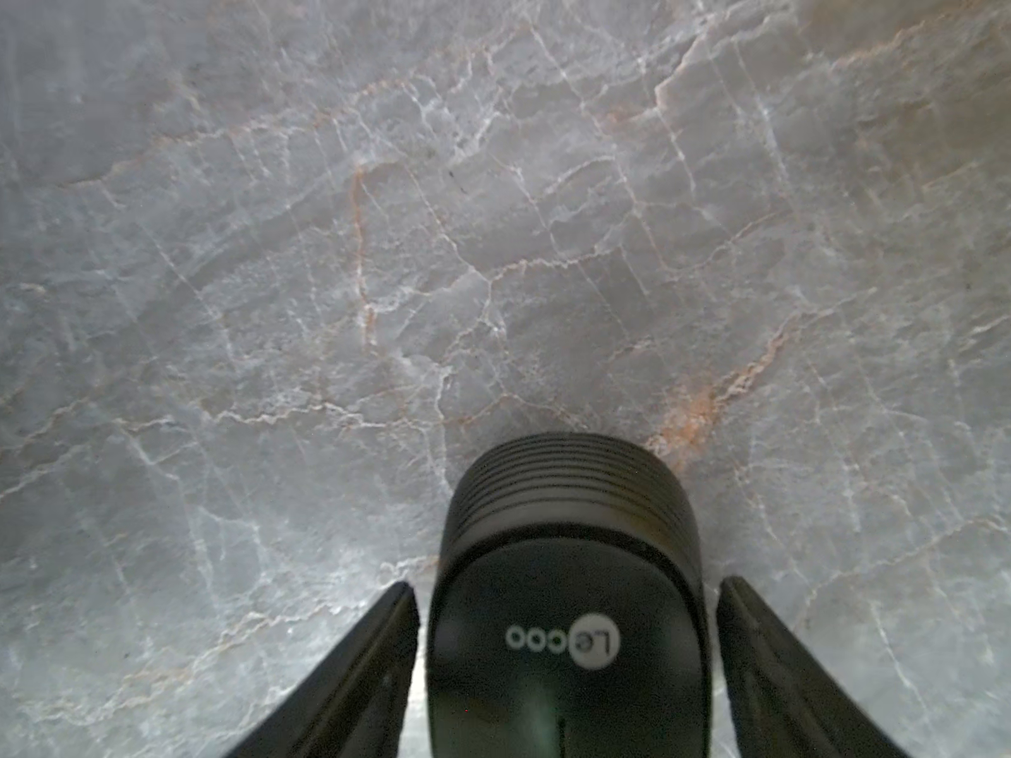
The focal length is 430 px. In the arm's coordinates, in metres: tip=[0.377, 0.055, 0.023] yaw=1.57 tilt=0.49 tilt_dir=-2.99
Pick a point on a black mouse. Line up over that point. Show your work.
Black mouse: at (567, 623)
Going straight down, the gripper lands at: (561, 611)
Error right in the picture: about 0.003 m
Error up in the picture: about 0.007 m (as if seen from straight overhead; perspective puts the point's pixel below the landing spot)
Picture right, in the arm's axes = (cos(yaw), sin(yaw)) = (cos(1.57), sin(1.57)) = (0.001, 1.000)
Picture up, in the arm's axes = (-sin(yaw), cos(yaw)) = (-1.000, 0.001)
Move = error right * picture right + error up * picture up = 0.003 * (0.001, 1.000) + 0.007 * (-1.000, 0.001) = (-0.007, 0.003) m
New position = tip + move = (0.377, 0.055) + (-0.007, 0.003) = (0.370, 0.058) m
Length of the move = sqrt((-0.007)^2 + 0.003^2) = 0.008 m
Already lined up (within 0.02 m)? 0.008 < 0.02, so yes
